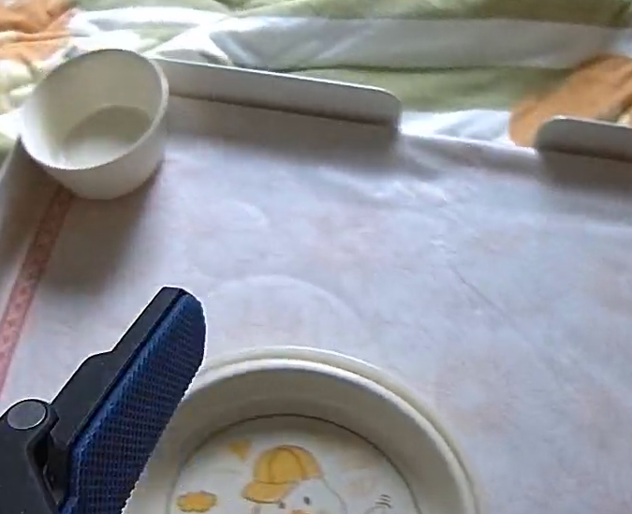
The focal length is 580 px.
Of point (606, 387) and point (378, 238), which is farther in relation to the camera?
point (378, 238)

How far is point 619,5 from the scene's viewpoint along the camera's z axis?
2.207ft

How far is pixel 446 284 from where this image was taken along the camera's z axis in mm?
361

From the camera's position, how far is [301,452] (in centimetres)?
29.5

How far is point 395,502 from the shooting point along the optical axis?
11.04 inches

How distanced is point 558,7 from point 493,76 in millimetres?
134

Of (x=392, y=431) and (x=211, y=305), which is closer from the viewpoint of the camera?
(x=392, y=431)

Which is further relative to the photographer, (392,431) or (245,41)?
(245,41)

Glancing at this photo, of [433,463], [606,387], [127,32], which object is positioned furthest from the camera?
[127,32]

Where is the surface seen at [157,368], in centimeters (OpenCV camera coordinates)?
(-3.0, 2.1, 10.3)

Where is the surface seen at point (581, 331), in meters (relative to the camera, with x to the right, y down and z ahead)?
(0.166, 0.054, 0.340)

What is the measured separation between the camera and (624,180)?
387 millimetres

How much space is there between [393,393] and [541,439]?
0.10 meters

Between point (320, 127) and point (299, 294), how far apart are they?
0.429 ft

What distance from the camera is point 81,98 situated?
1.346 ft

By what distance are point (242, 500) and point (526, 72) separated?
622mm

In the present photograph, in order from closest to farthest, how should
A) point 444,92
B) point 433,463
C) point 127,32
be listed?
point 433,463 → point 444,92 → point 127,32

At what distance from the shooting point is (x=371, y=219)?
385mm

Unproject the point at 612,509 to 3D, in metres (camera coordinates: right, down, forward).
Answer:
(0.162, 0.159, 0.285)

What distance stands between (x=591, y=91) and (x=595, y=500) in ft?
1.83

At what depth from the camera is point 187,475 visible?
290 millimetres

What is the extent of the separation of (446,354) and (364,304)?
0.192ft

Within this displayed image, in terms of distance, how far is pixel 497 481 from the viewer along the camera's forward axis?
0.30 m
